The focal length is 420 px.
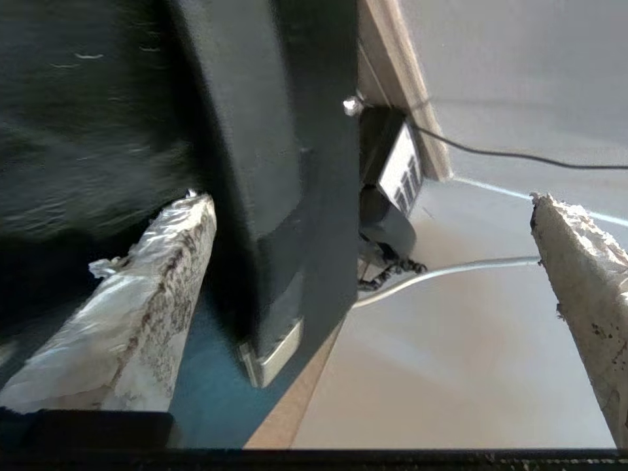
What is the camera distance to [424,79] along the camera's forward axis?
16.00 inches

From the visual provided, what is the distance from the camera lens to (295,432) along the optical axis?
25.50 inches

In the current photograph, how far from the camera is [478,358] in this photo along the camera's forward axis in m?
0.562

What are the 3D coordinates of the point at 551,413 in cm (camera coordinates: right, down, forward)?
(30.0, 22.5, 51.0)

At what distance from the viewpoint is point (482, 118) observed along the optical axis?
430mm

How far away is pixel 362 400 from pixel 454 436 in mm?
137

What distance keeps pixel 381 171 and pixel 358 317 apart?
26.9 cm

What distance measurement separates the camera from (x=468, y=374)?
1.843ft

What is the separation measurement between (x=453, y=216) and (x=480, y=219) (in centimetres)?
4.0

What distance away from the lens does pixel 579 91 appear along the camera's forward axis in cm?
32.5

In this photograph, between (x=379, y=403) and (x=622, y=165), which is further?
(x=379, y=403)

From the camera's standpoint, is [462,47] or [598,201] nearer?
[462,47]

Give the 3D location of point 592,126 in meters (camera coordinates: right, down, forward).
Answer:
(0.248, -0.097, 0.360)

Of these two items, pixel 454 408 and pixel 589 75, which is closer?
pixel 589 75

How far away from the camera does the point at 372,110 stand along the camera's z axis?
0.492m

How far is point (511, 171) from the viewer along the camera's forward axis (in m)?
0.529

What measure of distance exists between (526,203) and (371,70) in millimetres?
321
